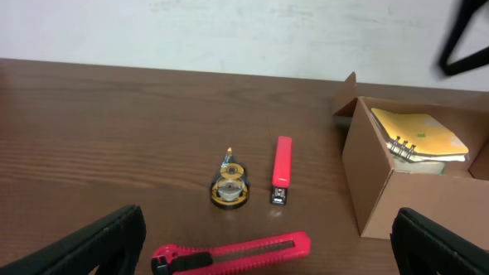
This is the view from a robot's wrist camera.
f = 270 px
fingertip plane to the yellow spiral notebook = 175 mm
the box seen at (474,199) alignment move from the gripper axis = right 185 mm, down 90 mm
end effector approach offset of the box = 114 mm
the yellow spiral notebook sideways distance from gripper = right 161 mm
